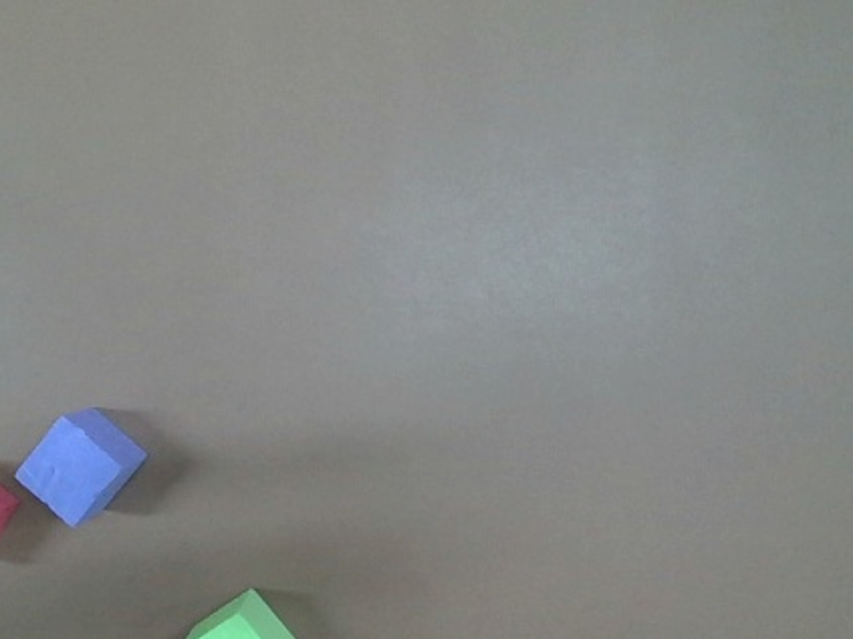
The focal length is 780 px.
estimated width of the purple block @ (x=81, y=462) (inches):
2.5
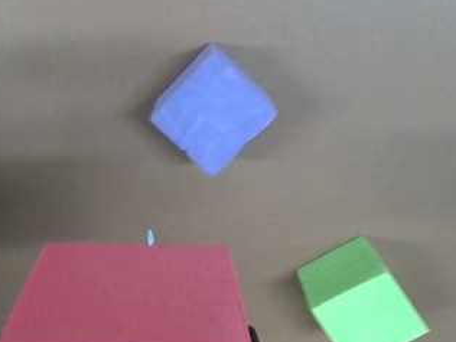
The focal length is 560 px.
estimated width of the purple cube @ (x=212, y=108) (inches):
2.4
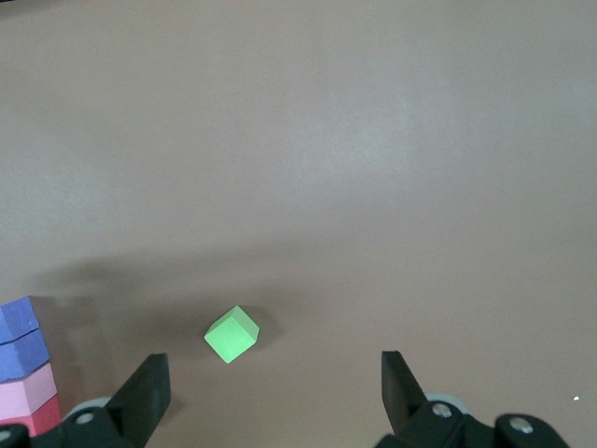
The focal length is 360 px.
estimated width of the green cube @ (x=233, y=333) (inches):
3.0
